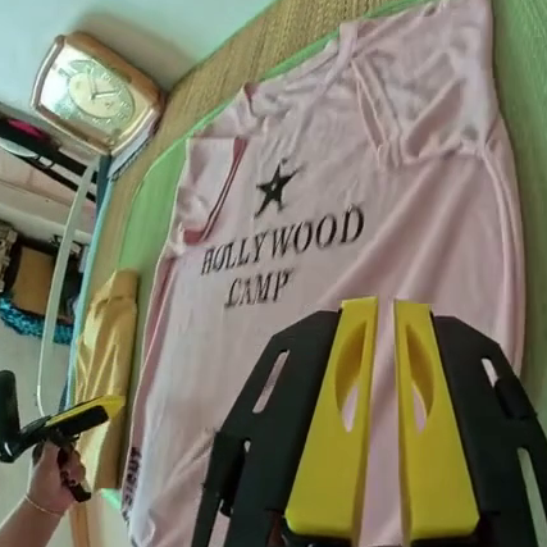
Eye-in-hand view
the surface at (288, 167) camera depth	516 millimetres.
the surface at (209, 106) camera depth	847 millimetres.
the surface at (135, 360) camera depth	760 millimetres.
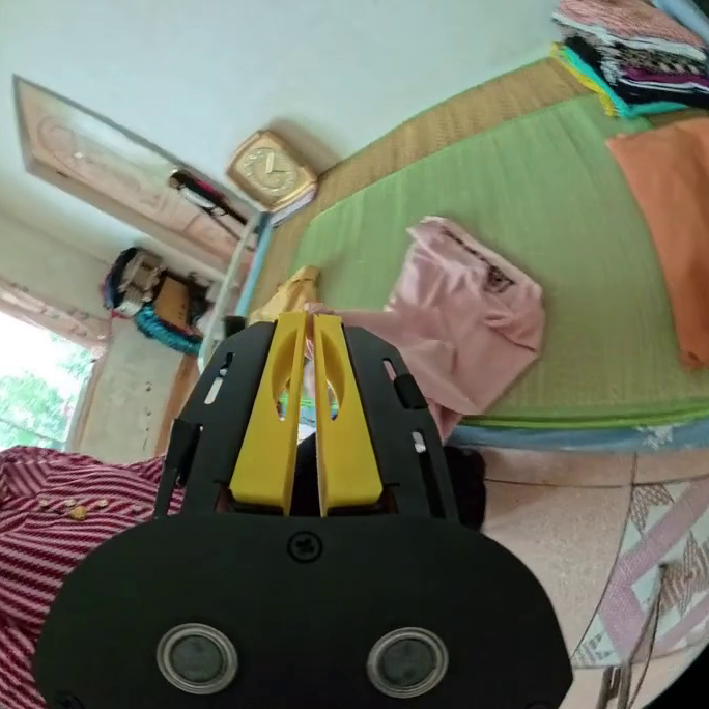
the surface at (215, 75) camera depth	803 millimetres.
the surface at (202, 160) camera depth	1317 millimetres.
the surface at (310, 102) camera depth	973 millimetres.
